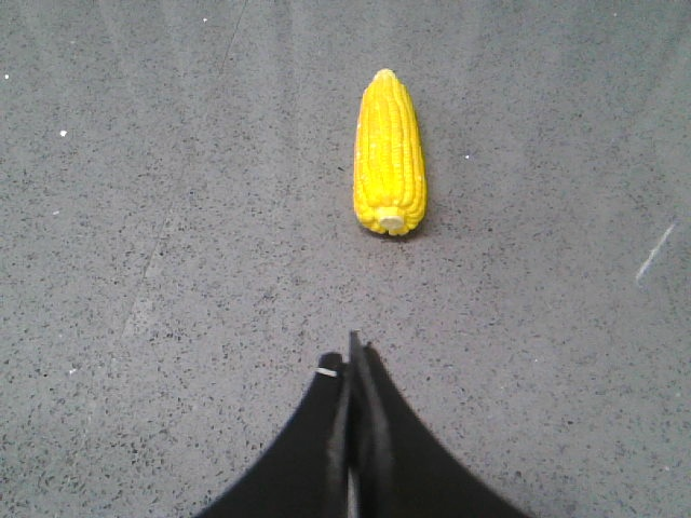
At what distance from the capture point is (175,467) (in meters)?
0.277

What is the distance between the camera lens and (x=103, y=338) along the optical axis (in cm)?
32.3

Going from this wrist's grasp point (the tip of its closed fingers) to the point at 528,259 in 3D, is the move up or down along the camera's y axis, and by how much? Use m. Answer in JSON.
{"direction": "up", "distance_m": 0.023}

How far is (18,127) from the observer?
44.3 centimetres

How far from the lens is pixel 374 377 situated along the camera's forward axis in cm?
9.9

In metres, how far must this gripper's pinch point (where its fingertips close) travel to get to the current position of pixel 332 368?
0.015

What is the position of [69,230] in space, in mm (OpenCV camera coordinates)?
(-190, -11, 374)

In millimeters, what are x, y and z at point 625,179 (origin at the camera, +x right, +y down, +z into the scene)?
(227, -53, 429)

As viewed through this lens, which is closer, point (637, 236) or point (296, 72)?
point (637, 236)

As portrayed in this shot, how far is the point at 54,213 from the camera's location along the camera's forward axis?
0.384 m

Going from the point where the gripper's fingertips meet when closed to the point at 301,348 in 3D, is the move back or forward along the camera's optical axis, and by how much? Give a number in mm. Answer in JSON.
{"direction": "forward", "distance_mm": 206}

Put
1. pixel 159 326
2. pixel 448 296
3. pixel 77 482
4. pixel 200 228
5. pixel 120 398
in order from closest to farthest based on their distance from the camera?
1. pixel 77 482
2. pixel 120 398
3. pixel 159 326
4. pixel 448 296
5. pixel 200 228

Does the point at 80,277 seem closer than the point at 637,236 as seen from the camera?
Yes

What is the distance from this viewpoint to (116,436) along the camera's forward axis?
286 mm

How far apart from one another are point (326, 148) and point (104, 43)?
0.266 m

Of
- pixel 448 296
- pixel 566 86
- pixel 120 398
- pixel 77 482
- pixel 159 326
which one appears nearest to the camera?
pixel 77 482

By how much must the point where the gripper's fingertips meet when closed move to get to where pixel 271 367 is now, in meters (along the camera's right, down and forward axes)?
(-0.045, 0.039, 0.197)

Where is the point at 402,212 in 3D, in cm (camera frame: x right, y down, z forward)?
(4.0, -2.3, 35.6)

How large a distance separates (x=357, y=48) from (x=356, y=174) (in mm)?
222

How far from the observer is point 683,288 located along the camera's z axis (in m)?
0.362

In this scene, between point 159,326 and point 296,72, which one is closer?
point 159,326

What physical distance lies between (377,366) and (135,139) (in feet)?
1.296

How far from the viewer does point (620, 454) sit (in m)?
0.289

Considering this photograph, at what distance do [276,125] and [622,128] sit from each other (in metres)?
0.303

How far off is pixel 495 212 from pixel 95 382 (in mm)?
292

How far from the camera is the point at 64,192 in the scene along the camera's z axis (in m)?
0.398

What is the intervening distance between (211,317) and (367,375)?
251 mm
